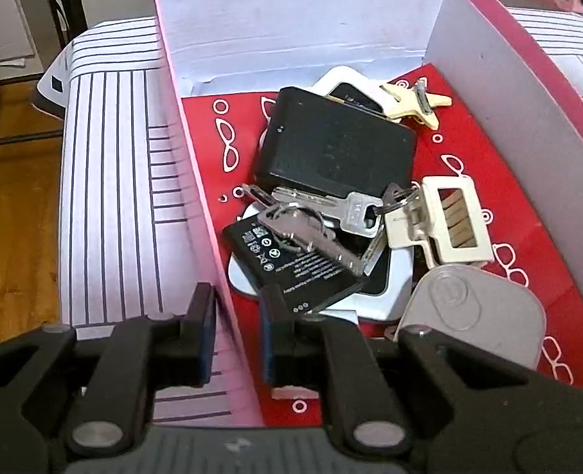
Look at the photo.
Depth to the point at 209,32, please. Use millimetres. Just the number. Answer: 271
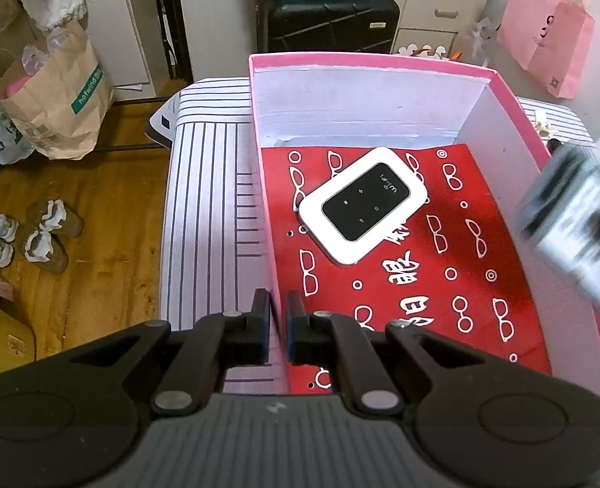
Depth to the point at 114,143, please. Use millimetres. Just the number. Answer: 1084
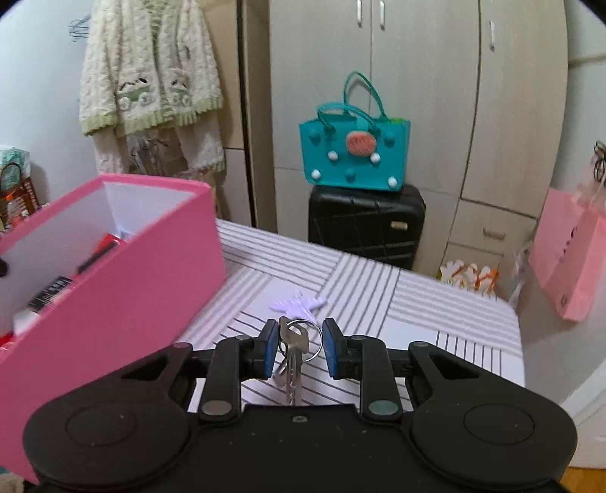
Depth to the point at 406,195, please. Use millimetres. Just the number. Answer: 799
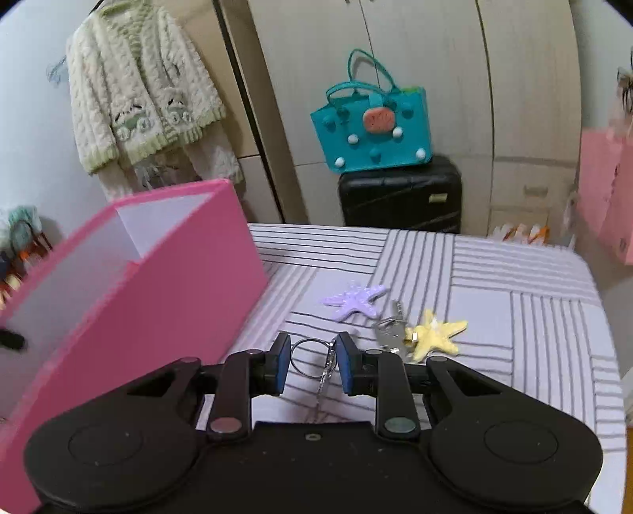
Depth to the point at 191,114, please. Use millimetres. Just the number. Answer: 919
